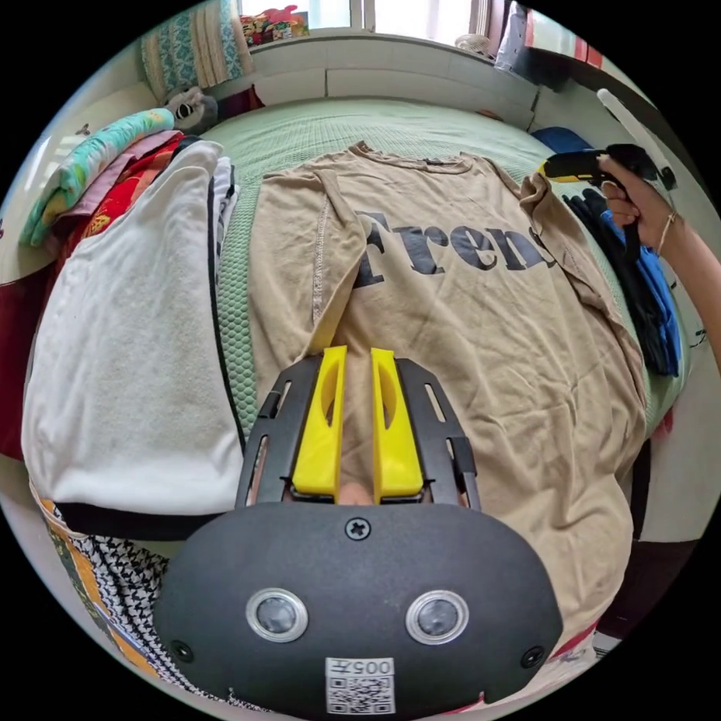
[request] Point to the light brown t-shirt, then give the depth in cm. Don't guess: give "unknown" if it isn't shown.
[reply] column 468, row 335, 17.9 cm
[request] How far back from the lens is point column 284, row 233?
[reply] 19.9 cm
